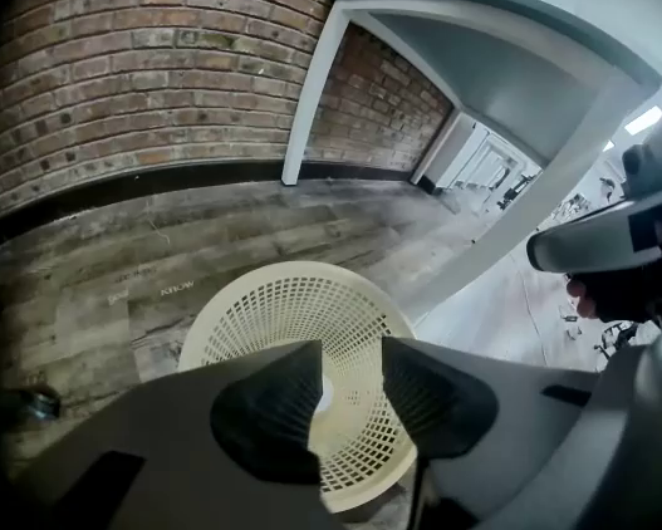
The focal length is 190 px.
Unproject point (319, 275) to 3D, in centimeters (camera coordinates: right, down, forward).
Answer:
(-1.5, 1.5, 25.8)

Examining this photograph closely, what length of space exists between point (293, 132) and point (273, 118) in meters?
0.090

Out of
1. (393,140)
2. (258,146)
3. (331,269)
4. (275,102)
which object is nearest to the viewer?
(331,269)

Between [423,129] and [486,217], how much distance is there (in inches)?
56.55

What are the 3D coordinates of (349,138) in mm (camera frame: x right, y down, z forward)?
(81, -612, 801)

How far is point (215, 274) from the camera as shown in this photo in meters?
0.458

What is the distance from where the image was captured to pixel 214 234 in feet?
1.714

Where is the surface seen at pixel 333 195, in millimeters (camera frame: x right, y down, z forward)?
(8, -327, 854)

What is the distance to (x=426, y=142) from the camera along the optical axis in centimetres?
110.7

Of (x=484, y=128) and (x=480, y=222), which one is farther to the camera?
(x=480, y=222)

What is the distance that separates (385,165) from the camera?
1098mm

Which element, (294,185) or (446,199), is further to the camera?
(446,199)

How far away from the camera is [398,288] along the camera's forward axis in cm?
63.4

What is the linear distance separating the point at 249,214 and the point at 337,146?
0.535 metres

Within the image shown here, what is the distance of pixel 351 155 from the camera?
894 millimetres

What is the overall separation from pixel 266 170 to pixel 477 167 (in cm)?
285.1

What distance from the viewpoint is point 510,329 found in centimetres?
71.3

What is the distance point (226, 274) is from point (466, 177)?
294.5cm

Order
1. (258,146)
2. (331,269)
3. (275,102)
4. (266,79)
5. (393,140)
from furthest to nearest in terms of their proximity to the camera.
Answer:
(393,140) > (258,146) > (275,102) > (266,79) > (331,269)

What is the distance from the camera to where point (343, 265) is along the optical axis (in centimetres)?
61.6

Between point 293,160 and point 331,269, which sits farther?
point 293,160

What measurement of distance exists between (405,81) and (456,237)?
96.3cm

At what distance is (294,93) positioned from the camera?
51.5 cm
